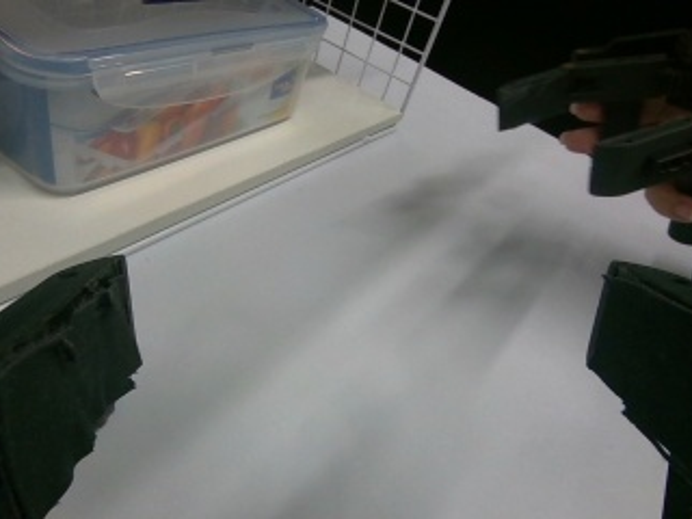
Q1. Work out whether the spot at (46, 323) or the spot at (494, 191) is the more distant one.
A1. The spot at (494, 191).

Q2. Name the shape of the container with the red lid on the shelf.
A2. Rectangular, but its lid is clear and bluish, not red.

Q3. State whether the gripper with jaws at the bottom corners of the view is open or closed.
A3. The gripper is open.

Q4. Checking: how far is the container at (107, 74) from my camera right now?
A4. About 184 mm.

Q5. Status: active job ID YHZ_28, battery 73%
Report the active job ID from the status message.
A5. YHZ_28

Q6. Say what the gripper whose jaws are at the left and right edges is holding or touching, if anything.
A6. The gripper isn't holding anything between its jaws.

